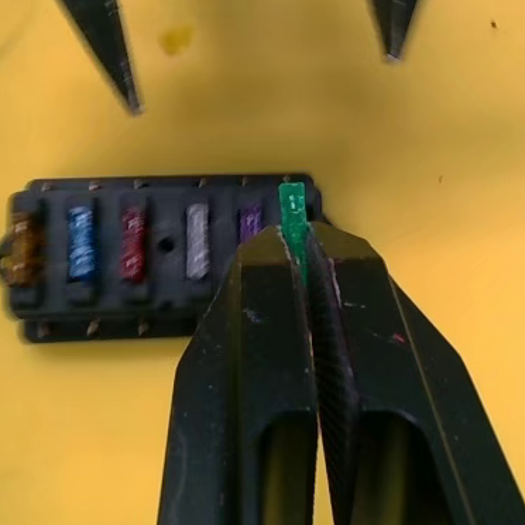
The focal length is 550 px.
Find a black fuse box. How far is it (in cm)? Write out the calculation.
Pixel: (57, 306)
Endpoints: (156, 177), (161, 337)
Size in pixels = √((161 − 156)² + (337 − 177)²) = 160 px
Physical size ≈ 4.7 cm
Distance from the camera = focal length × physical size ÷ size in pixels = 550 × 4.7 ÷ 160 = 16.2 cm
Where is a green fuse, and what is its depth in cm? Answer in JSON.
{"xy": [292, 194], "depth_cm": 10.5}
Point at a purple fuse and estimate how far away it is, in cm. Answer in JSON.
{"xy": [251, 215], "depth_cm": 15.4}
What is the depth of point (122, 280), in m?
0.15
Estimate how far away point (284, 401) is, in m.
0.06
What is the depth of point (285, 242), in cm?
8.5
